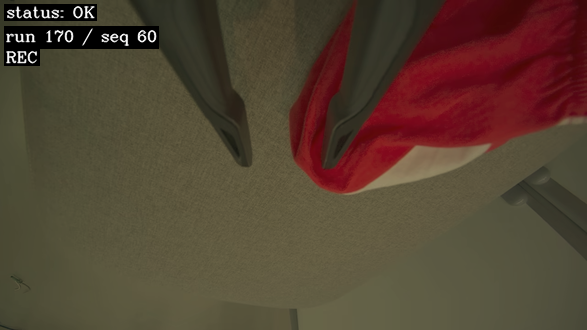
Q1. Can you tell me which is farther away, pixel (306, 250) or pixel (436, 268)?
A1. pixel (436, 268)

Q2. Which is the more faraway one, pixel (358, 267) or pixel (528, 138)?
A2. pixel (358, 267)

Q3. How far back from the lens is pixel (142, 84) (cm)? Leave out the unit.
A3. 14.2

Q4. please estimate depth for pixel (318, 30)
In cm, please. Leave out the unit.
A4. 12.3

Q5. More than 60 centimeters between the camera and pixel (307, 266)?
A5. no

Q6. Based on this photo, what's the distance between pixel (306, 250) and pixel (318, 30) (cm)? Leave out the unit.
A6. 22.2

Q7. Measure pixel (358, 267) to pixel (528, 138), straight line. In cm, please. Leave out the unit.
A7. 24.0

